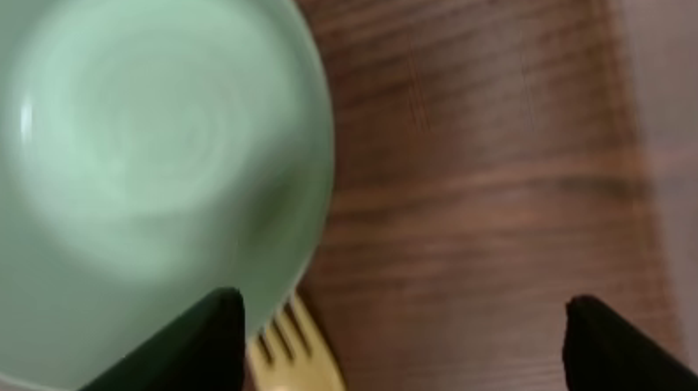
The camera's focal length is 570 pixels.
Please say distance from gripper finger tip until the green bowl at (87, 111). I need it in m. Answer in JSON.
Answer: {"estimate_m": 0.131}
